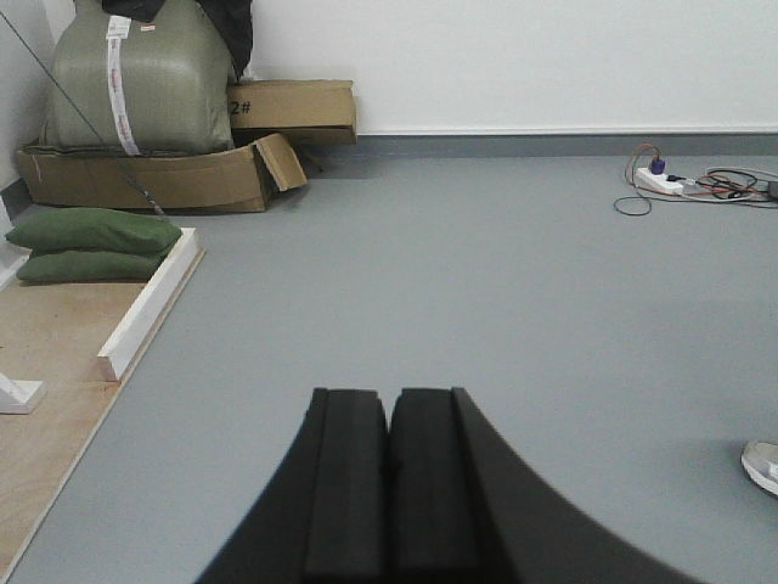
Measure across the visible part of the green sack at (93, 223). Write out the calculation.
Actual size ≈ 12.4 cm
Opposite edges: (93, 249), (94, 208)
Size in the image = √((94 − 93)² + (249 − 208)²) = 41 px
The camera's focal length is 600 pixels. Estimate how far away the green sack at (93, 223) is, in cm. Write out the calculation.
Depth = focal length × actual size ÷ size in the image = 600 × 12.4 ÷ 41 = 181.5 cm
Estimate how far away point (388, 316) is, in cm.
169.9
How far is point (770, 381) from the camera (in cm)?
144.7
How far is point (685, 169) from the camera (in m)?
2.558
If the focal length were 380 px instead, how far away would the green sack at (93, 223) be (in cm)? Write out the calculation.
Depth = focal length × actual size ÷ size in the image = 380 × 12.4 ÷ 41 = 114.9 cm
